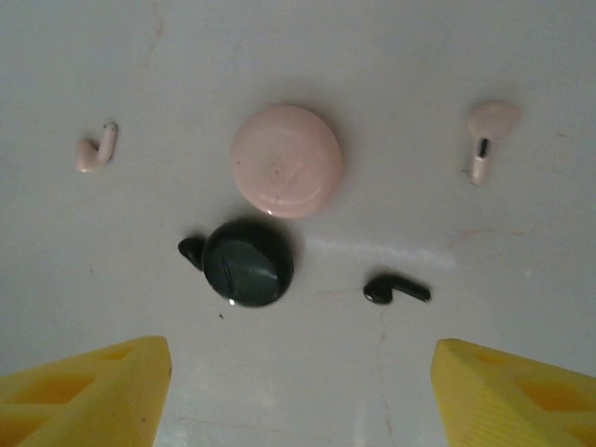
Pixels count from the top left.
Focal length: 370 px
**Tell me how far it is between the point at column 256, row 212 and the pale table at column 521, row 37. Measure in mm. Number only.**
132

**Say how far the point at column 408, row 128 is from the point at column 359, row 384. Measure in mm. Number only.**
157

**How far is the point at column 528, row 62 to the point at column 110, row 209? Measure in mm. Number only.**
218

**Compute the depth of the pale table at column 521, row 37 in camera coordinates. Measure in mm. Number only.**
127

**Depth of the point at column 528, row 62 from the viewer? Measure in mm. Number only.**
130

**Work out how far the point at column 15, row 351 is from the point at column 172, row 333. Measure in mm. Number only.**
185

